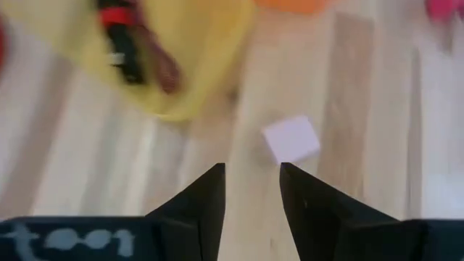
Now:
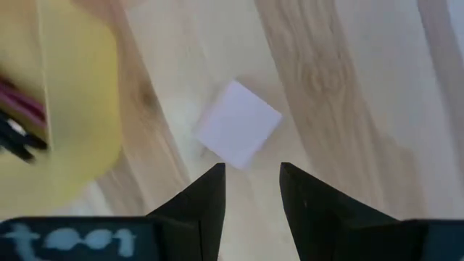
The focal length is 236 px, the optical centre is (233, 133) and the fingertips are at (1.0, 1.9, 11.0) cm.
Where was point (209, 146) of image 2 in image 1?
[271, 143]
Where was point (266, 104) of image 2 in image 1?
[314, 134]
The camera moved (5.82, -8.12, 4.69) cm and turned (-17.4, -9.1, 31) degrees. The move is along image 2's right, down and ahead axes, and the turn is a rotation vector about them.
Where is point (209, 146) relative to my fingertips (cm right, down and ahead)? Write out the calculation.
In image 1: (271, 143)
Lens distortion: small
With the camera's turn undone = (271, 143) rotated by (17.4, 9.1, -31) degrees = (292, 38)
Parallax in y = 38 - 146 = -108 px
Pixels from centre = 38 - 133 = -95 px
Depth = (focal length * move down - pixels from centre * move ahead) / parallax = (236 * (-8.12) - (-95) * 4.69) / (-108) = (-1916.32 - (-445.55)) / (-108) = -1470.77 / (-108) = 13.6 cm
Right of the camera = (x - centre x) * depth / focal length = (209 - 233) * 13.6 / 236 = -1.4 cm
Down from the camera = (y - centre y) * depth / focal length = (146 - 133) * 13.6 / 236 = 0.7 cm
Offset = (right, down, depth) - fingertips = (-1.4, 0.7, 13.6) - (1.0, 1.9, 11.0) = (-2.4, -1.2, 2.6) cm
Between the fingers? no
